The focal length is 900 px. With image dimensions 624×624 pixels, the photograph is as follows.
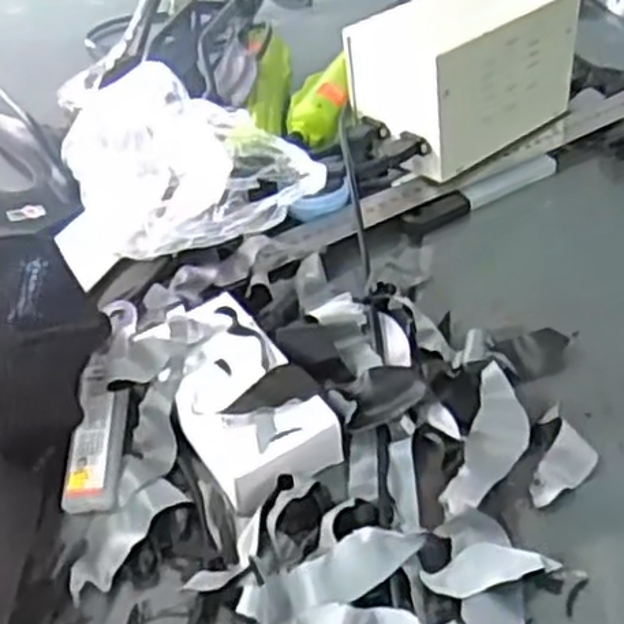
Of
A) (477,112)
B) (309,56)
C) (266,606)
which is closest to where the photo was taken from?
(266,606)

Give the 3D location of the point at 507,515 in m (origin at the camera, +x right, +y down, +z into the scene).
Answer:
(0.099, 0.103, 0.454)

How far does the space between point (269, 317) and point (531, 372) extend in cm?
15.7

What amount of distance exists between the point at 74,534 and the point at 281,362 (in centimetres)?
13.6

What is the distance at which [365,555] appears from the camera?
1.371 ft

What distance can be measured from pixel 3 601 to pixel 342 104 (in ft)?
1.328

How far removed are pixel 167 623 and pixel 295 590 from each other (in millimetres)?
65

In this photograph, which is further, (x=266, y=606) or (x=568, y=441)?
(x=568, y=441)

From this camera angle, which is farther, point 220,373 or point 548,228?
point 548,228

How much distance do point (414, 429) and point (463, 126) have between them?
9.21 inches

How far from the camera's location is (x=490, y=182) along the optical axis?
2.084ft

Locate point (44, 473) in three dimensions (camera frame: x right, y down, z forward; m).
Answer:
(-0.139, 0.084, 0.481)

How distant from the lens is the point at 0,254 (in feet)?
1.550

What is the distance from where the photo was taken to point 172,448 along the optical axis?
1.596ft

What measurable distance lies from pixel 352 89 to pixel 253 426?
293 millimetres

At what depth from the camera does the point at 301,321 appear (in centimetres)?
53.4

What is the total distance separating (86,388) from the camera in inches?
19.60

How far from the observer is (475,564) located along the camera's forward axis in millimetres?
426

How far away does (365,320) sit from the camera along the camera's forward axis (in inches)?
20.86

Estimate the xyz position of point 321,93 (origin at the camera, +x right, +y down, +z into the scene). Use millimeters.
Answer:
(7, -163, 664)

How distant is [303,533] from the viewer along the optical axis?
1.462ft

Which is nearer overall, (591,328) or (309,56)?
(591,328)

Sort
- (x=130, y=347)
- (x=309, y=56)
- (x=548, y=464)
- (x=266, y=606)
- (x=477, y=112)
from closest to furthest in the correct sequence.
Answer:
(x=266, y=606) → (x=548, y=464) → (x=130, y=347) → (x=477, y=112) → (x=309, y=56)
